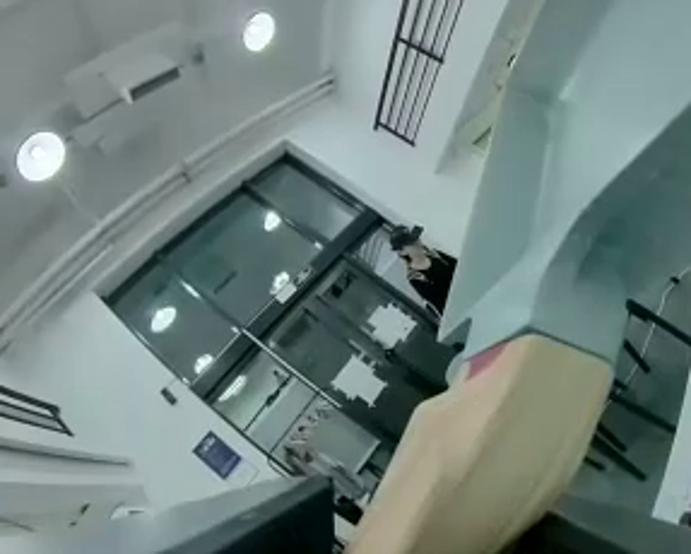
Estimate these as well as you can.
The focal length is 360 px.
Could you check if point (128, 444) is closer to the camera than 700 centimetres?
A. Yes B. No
A.
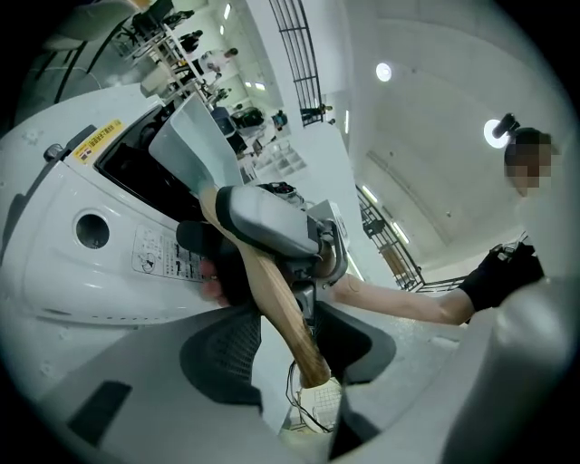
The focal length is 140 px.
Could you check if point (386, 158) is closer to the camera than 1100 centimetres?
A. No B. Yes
B.
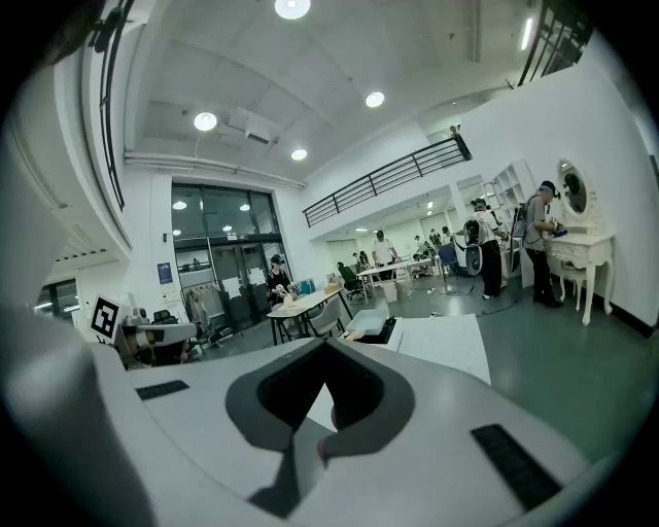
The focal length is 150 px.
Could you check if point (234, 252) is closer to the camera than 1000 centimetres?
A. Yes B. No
A.
